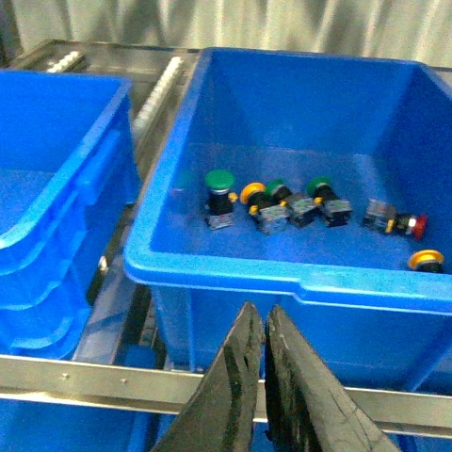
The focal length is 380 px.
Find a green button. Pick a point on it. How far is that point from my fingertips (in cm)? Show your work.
Where the fingertips would meet: pixel (261, 310), depth ≈ 10.2 cm
Green button: pixel (219, 179), depth ≈ 52.4 cm
Forward = object depth - fingertip depth = 52.4 - 10.2 = 42.2 cm
Right of the fingertips ≈ -2.2 cm
Down from the fingertips ≈ -9.4 cm
Straight-line distance = √(forward² + right² + down²) = √(42.2² + (-2.2)² + (-9.4)²) = 43.3 cm
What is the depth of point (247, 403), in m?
0.07
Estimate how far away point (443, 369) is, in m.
0.36
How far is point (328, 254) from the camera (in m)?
0.51
